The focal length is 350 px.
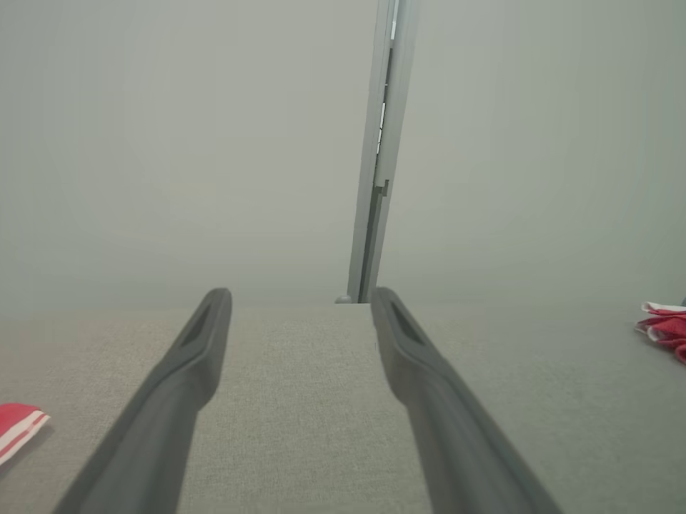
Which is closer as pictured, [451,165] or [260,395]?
[260,395]

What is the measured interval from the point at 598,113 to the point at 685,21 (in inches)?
9.54

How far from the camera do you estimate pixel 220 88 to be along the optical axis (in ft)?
1.992

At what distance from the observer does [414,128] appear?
0.716m

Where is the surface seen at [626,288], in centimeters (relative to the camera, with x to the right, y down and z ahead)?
(74.2, 8.5, 97.3)

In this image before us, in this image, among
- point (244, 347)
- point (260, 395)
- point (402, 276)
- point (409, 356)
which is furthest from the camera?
point (402, 276)

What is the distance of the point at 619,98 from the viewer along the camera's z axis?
77.7 centimetres

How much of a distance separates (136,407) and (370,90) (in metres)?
0.702

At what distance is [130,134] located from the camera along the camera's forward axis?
1.948ft

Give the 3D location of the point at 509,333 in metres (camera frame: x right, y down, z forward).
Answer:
(0.203, 0.095, 0.445)

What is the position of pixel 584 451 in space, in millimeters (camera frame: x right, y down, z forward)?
(185, 149, 274)

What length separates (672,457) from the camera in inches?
10.89

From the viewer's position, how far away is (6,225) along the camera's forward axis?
586 mm

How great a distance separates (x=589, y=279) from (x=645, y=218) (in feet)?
0.619

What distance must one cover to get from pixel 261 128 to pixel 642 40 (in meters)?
0.775

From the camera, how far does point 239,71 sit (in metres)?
0.605

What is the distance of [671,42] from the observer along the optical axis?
754 millimetres

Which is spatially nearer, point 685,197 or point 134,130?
point 134,130

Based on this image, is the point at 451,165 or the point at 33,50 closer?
the point at 33,50

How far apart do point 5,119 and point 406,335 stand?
2.566 ft

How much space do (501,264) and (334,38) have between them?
0.611 m

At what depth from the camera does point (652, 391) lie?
355 mm

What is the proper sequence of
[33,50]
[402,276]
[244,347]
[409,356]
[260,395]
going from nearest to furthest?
[409,356]
[260,395]
[244,347]
[33,50]
[402,276]
